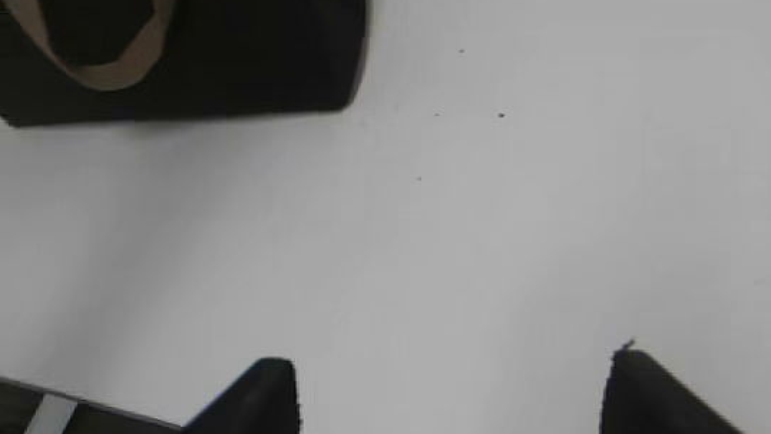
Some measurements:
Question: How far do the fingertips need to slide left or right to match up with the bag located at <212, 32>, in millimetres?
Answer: left 135

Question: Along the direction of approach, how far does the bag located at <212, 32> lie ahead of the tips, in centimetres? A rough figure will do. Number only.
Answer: 34

